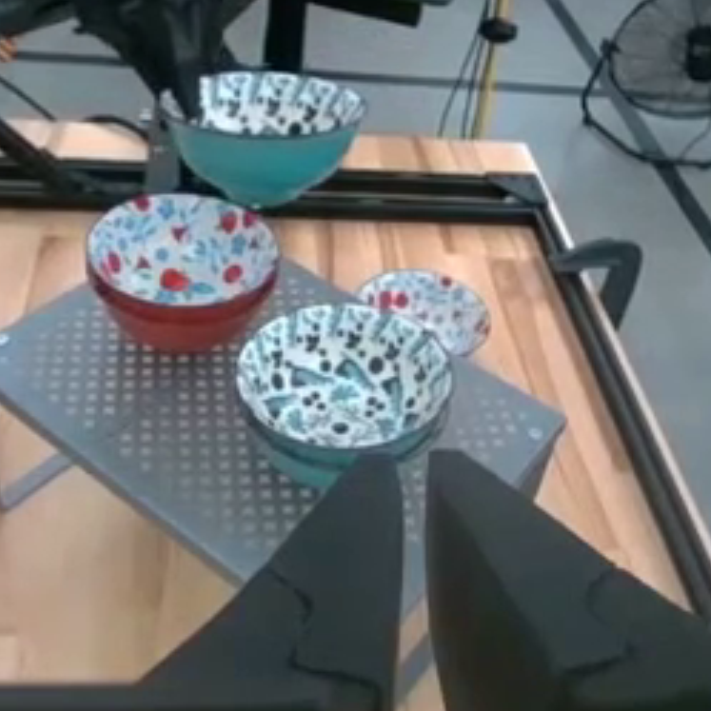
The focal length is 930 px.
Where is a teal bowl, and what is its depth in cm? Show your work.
Pixel: (264, 144)
Edge pixels: (172, 139), (352, 139)
Size in pixels = 352 - 172 = 180 px
True size ≈ 11.1 cm
Depth = focal length · true size / size in pixels = 930 · 11.1 / 180 = 57.4 cm
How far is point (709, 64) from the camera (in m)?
2.739
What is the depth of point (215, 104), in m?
0.585
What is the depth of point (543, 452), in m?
0.580
